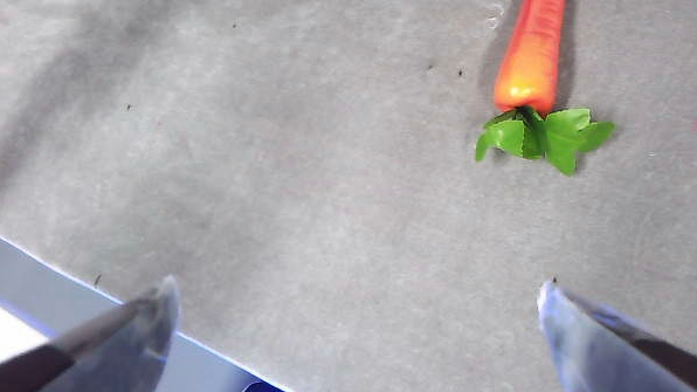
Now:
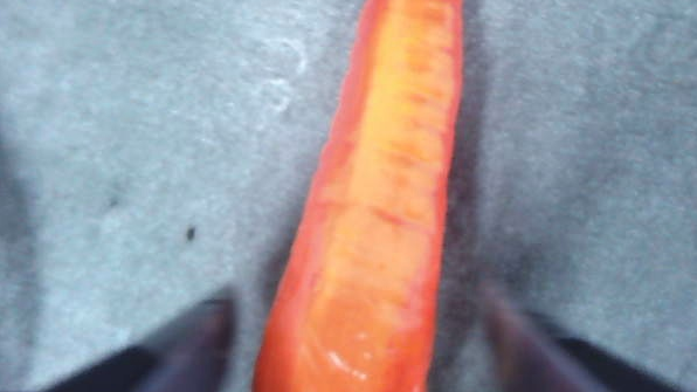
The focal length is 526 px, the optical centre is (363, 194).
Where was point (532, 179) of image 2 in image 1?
[597, 38]
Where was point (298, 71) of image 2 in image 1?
[500, 14]
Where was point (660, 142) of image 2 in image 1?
[648, 19]
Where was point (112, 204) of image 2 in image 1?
[430, 67]
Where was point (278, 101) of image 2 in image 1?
[493, 25]
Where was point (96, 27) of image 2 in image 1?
[422, 10]
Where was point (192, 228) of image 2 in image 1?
[461, 71]
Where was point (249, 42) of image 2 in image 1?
[481, 7]
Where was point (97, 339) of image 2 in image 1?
[426, 110]
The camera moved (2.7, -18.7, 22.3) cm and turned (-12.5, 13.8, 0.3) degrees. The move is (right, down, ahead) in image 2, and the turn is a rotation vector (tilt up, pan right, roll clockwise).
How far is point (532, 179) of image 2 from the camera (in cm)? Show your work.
In image 1: (597, 38)
Lens distortion: small
Corrected for the turn = (597, 38) rotated by (12.5, -13.8, -0.3) degrees = (470, -81)
Parallax in y = -81 - 179 = -260 px
Pixels from centre = -81 - 194 = -275 px
Depth = (focal length * move down - pixels from centre * move ahead) / parallax = (526 * (-18.7) - (-275) * 22.3) / (-260) = (-9836.2 - (-6132.5)) / (-260) = -3703.7 / (-260) = 14.2 cm
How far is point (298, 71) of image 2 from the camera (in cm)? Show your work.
In image 1: (500, 14)
Lens distortion: small
Corrected for the turn = (500, 14) rotated by (12.5, -13.8, -0.3) degrees = (376, -119)
Parallax in y = -119 - 71 = -190 px
Pixels from centre = -119 - 194 = -313 px
Depth = (focal length * move down - pixels from centre * move ahead) / parallax = (526 * (-18.7) - (-313) * 22.3) / (-190) = (-9836.2 - (-6979.9)) / (-190) = -2856.3 / (-190) = 15.0 cm
